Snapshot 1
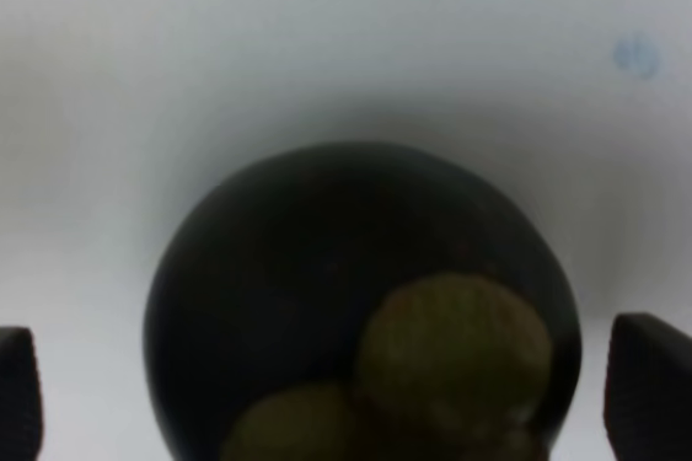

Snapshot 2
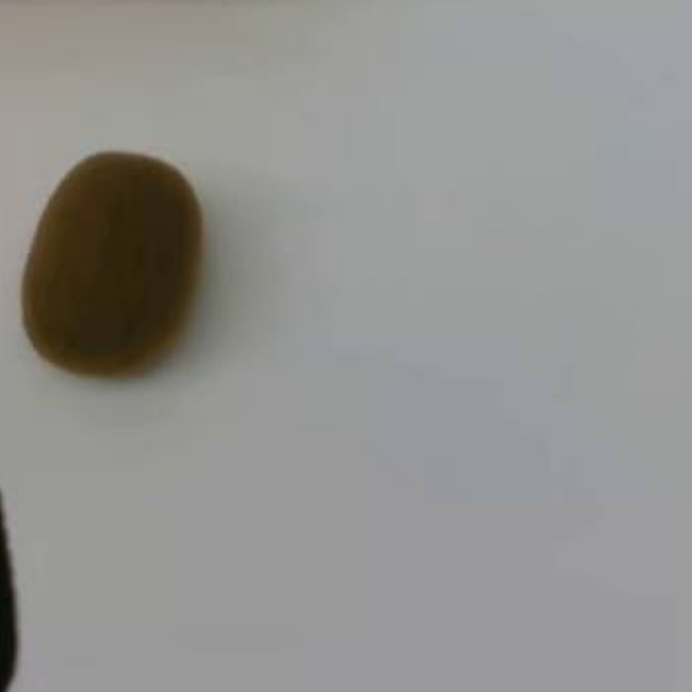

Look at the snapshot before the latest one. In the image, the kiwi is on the right.
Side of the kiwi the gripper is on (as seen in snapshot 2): right
